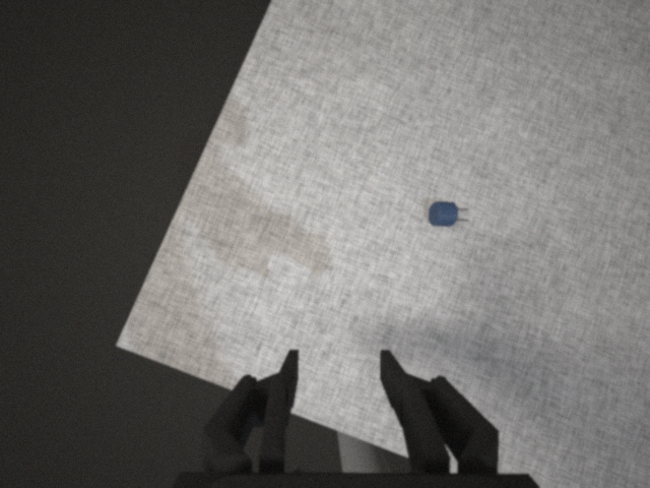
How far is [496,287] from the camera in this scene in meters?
0.300

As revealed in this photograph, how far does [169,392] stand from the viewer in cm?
108.1

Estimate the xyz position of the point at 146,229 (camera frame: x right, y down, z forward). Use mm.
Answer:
(-800, -66, 1126)

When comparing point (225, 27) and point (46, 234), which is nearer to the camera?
point (46, 234)

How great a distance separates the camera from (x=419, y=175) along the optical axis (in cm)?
30.5

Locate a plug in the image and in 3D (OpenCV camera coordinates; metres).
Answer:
(444, 214), at (0.130, -0.033, 0.274)

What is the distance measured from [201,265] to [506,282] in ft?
1.177

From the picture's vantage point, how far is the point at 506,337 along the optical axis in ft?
0.971

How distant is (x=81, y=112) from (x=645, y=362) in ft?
6.161

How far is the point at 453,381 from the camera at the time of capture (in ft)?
0.949

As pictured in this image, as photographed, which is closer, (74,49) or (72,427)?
(72,427)

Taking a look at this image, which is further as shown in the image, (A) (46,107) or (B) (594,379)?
(A) (46,107)

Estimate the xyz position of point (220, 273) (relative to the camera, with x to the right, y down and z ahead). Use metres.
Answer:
(-0.119, 0.034, 0.286)

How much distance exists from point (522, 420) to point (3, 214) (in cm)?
186.3

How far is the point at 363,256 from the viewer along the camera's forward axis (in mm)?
295

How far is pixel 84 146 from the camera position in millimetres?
1140

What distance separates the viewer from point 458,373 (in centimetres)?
29.0

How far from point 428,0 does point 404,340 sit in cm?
42.7
